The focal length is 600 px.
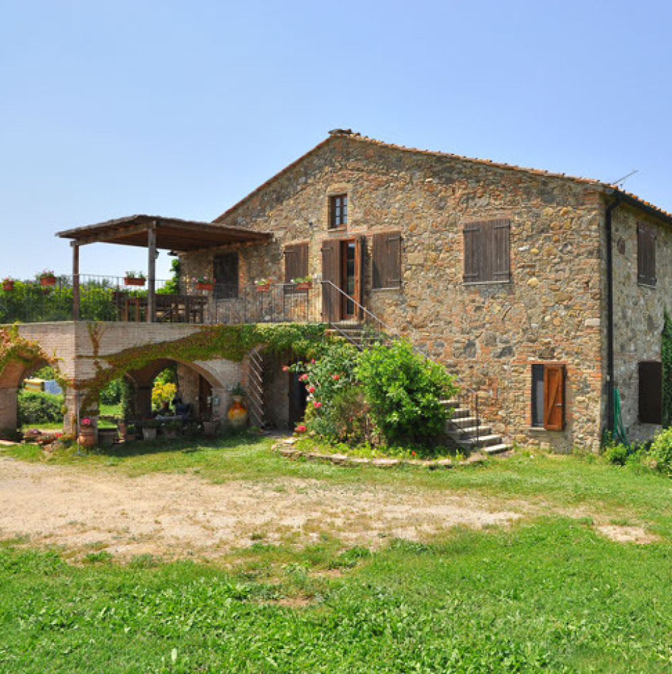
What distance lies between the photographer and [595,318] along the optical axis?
1186 centimetres

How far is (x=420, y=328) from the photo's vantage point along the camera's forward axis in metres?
14.3

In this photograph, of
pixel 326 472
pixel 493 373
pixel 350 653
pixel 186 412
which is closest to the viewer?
pixel 350 653

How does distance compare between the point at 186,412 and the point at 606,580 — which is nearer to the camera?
the point at 606,580

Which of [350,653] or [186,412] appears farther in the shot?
[186,412]

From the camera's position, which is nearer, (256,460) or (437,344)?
(256,460)

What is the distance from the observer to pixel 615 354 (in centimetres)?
1249

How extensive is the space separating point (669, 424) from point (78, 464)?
13574 millimetres

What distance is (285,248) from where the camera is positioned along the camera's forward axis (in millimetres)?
16922

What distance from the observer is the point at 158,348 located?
543 inches

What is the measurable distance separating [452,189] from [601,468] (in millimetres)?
6807

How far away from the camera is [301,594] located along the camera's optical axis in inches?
209

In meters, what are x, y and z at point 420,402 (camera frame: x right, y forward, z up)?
(1.61, 11.41, -1.26)

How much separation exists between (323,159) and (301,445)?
8058 millimetres

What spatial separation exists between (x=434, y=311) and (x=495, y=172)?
3.37 meters

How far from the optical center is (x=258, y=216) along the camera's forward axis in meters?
17.8

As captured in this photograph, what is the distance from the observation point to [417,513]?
805 cm

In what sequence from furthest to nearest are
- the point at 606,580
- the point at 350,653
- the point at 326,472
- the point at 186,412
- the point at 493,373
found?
the point at 186,412, the point at 493,373, the point at 326,472, the point at 606,580, the point at 350,653

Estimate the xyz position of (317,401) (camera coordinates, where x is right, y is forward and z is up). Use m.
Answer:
(-0.41, 13.46, -1.45)

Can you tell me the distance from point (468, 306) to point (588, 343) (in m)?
2.72

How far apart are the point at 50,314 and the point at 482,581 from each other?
12.4 m

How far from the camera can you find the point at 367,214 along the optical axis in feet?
50.2

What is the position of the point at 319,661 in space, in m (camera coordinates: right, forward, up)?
(-0.11, 4.14, -2.26)
